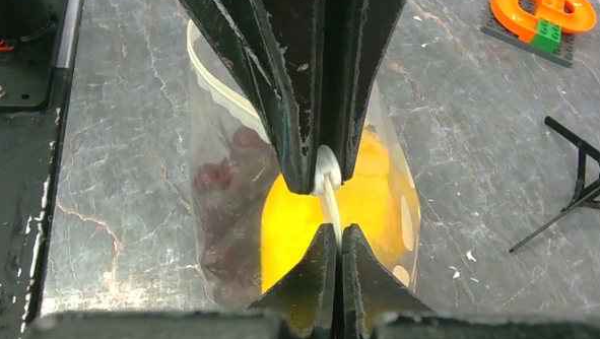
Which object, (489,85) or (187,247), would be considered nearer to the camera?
(187,247)

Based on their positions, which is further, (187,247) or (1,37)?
(1,37)

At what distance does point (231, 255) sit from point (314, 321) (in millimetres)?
301

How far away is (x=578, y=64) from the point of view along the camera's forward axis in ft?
1.80

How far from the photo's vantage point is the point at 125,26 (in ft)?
1.57

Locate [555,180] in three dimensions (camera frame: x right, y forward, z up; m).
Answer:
(0.276, 0.447, -0.011)

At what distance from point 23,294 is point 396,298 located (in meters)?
0.34

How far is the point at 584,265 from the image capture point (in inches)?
15.70

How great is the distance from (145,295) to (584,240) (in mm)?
411

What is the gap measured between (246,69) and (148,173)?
11.13 inches

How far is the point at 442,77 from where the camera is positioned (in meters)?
0.50

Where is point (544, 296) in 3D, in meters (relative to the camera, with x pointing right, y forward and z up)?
(0.225, 0.378, -0.117)

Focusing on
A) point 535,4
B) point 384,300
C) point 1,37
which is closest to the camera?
point 384,300

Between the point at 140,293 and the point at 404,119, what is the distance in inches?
11.85

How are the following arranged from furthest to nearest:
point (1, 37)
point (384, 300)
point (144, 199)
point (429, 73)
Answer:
point (429, 73) → point (1, 37) → point (144, 199) → point (384, 300)

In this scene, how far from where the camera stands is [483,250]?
395 millimetres

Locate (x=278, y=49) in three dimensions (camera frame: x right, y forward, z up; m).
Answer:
(-0.005, 0.103, 0.028)

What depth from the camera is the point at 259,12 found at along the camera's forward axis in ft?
0.32

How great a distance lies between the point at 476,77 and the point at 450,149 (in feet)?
0.40

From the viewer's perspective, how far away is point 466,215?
412 mm

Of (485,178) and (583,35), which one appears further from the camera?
(583,35)

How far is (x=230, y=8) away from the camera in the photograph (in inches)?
4.70

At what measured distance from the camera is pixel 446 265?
0.38m
